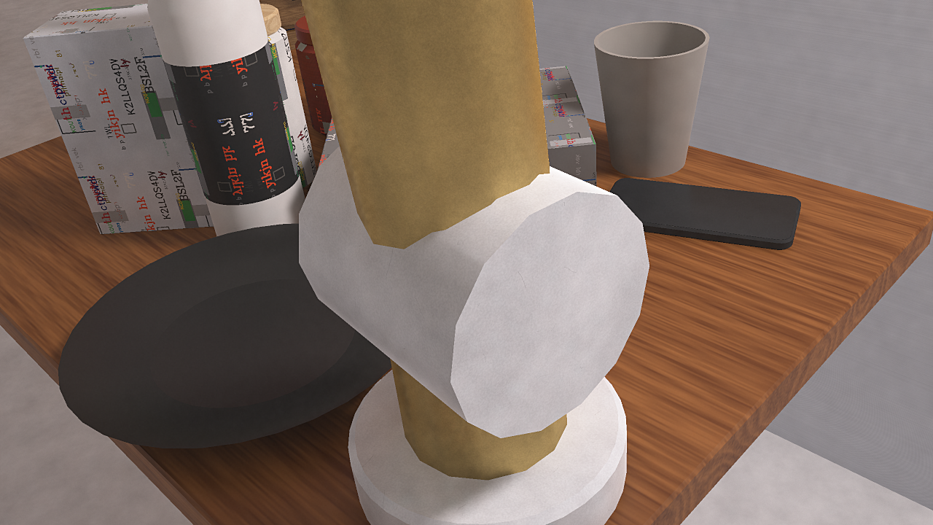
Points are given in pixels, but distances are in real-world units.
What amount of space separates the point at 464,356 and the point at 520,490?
0.348 ft

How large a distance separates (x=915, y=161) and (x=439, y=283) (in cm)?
81.1

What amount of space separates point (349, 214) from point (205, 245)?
0.31 m

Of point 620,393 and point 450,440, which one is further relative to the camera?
point 620,393

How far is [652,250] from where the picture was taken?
599mm

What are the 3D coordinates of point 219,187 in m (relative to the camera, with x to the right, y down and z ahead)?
(-0.187, -0.056, 0.628)

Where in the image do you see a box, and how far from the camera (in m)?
(119, 119), 0.641 m

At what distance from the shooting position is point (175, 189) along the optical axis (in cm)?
67.3

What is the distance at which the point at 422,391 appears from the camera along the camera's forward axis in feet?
1.21

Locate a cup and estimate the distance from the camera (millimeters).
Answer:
(650, 93), 640 millimeters

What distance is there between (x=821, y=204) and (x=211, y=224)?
485mm

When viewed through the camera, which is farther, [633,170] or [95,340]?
[633,170]

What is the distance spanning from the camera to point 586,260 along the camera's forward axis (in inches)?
12.91

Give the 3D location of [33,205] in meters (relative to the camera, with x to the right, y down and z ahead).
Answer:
(-0.395, -0.052, 0.759)

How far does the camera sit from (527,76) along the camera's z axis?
29.9cm

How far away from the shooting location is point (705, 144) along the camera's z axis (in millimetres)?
1112

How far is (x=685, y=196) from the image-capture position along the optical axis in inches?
25.28

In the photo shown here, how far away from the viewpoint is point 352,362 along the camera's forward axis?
512 millimetres

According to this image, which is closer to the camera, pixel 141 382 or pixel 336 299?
pixel 336 299
